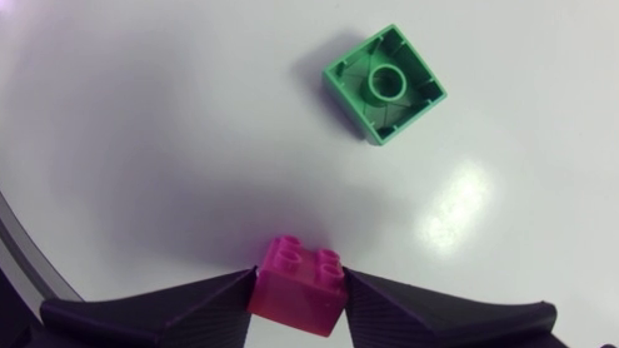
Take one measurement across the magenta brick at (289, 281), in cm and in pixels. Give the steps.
True span ≈ 3.9 cm
Endpoints: (257, 270), (346, 300)
Span in pixels = √((346 - 257)² + (300 - 270)²) = 94 px
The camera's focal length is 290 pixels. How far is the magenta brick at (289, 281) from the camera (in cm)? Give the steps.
Distance = focal length · true span / span in pixels = 290 · 3.9 / 94 = 12.0 cm
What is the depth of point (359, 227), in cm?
11.9
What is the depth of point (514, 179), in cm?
11.1
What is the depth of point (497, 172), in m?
0.111
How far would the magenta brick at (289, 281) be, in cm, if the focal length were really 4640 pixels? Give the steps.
Distance = focal length · true span / span in pixels = 4640 · 3.9 / 94 = 192.5 cm
